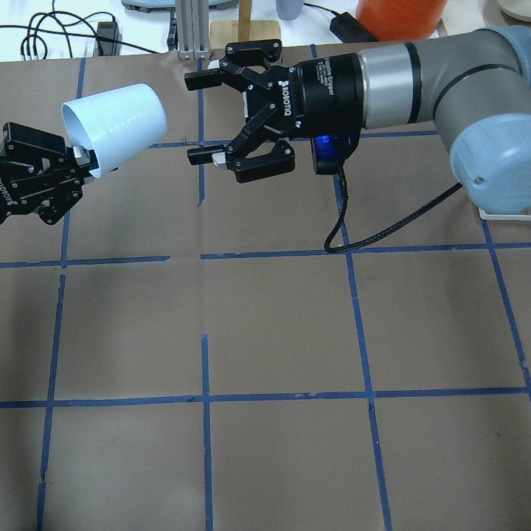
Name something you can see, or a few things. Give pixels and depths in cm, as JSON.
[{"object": "aluminium frame post", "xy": [192, 16], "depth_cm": 97.4}]
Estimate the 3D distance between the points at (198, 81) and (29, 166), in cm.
19.9
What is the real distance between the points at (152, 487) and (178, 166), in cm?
55.2
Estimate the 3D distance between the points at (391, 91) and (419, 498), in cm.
55.8
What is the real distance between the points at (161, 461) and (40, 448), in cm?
18.3
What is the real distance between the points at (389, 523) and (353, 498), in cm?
5.5
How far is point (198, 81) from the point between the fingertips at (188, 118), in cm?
4.5
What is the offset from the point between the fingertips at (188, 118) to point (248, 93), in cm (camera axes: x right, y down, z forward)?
6.0, -2.0, -1.9
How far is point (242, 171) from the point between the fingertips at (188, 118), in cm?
9.0
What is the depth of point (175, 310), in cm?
84.5
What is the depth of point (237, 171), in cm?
49.8
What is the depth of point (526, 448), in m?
0.736
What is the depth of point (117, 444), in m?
0.767
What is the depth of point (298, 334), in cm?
82.1
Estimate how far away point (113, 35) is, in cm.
121.0
